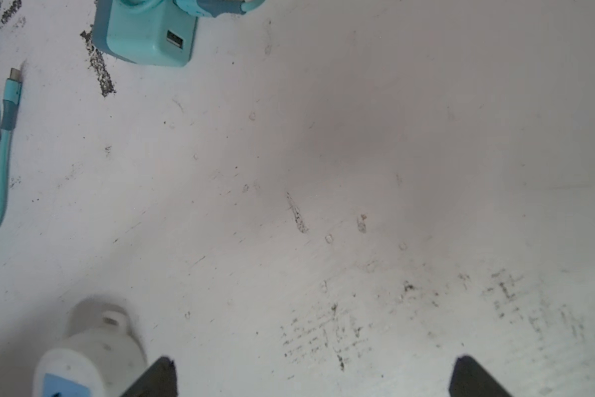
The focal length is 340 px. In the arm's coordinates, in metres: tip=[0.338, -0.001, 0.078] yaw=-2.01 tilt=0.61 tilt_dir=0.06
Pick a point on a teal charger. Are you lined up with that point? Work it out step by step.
Teal charger: at (144, 27)
Going straight down, the gripper lands at: (358, 303)
Offset right in the image ≈ -0.101 m
Offset up in the image ≈ 0.127 m
Image right, in the arm's axes = (cos(yaw), sin(yaw)) = (cos(-2.01), sin(-2.01)) = (-0.425, -0.905)
Image up, in the arm's axes = (-sin(yaw), cos(yaw)) = (0.905, -0.425)
Move = offset right · image right + offset up · image up = -0.101 · (-0.425, -0.905) + 0.127 · (0.905, -0.425) = (0.158, 0.037) m
New position = tip + move = (0.338, -0.001) + (0.158, 0.037) = (0.496, 0.036) m
Length of the move = √(0.158² + 0.037²) = 0.162 m
Lined up (within 0.02 m)? 0.162 ≥ 0.02, so no
